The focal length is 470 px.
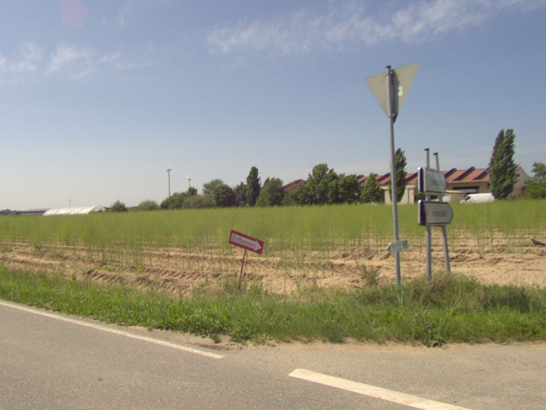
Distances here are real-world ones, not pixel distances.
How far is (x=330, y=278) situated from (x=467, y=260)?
340 centimetres

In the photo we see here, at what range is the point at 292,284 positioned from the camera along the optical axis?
1103 cm

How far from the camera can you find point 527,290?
26.0 feet

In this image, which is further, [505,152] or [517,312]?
[505,152]

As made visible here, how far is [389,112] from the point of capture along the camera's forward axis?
7.00 m

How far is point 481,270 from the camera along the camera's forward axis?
1092 centimetres

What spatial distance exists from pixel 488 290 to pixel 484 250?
23.2 ft

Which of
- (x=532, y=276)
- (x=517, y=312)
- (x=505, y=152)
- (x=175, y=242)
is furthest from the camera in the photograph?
(x=505, y=152)

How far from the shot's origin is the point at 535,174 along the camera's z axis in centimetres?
8114

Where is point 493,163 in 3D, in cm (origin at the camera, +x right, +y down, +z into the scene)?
(3532, -645, 8421)

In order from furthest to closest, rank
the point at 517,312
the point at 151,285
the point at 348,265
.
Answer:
the point at 348,265, the point at 151,285, the point at 517,312

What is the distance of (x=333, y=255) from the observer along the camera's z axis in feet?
48.8

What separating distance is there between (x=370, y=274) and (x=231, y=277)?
11.3ft

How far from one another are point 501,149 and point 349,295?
8298 cm

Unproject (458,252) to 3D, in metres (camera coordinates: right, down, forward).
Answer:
(5.31, 1.38, 14.85)

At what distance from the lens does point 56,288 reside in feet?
33.0

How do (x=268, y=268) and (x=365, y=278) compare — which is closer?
(x=365, y=278)

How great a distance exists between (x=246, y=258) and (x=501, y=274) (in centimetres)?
679

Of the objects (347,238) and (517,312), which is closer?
(517,312)

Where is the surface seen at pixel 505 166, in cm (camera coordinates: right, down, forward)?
(3712, -598, 8424)

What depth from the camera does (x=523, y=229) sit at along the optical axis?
1580 centimetres

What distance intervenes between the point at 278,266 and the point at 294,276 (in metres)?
0.82

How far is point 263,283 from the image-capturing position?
11.4 meters
